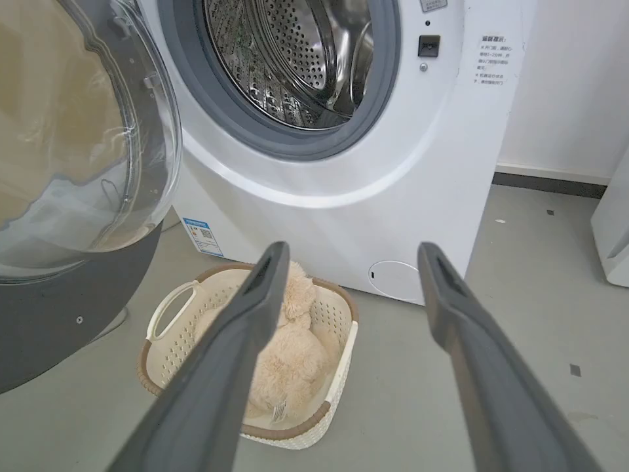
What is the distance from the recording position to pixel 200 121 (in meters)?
0.551

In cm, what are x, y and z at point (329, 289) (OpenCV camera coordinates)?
(2.5, 8.7, 53.0)

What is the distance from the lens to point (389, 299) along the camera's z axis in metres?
0.670

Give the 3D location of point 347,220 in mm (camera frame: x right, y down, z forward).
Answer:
(56, -26, 538)

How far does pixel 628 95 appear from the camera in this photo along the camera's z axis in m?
0.626

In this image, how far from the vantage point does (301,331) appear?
0.517 m

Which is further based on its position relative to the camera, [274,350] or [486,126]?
[274,350]

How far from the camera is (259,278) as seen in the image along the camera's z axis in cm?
9.6

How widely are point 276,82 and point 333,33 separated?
6.75 inches

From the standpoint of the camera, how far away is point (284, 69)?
739mm

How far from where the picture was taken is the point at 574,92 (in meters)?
0.671

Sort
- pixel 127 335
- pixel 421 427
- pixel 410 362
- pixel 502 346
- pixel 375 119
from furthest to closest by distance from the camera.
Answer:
1. pixel 127 335
2. pixel 410 362
3. pixel 421 427
4. pixel 375 119
5. pixel 502 346

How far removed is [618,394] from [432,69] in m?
0.590

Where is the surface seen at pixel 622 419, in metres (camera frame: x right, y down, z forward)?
(0.478, 0.288, 0.440)

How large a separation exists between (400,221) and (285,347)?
0.259 m

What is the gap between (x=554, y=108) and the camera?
0.711 metres

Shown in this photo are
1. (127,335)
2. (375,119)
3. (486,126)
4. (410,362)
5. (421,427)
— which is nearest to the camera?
(486,126)

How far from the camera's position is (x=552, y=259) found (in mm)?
682

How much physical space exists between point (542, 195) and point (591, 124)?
215 mm

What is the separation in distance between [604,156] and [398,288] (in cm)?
65.5

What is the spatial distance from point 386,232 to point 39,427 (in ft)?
2.260

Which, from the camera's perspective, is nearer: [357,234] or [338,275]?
[357,234]

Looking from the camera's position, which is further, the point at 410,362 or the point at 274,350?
the point at 410,362
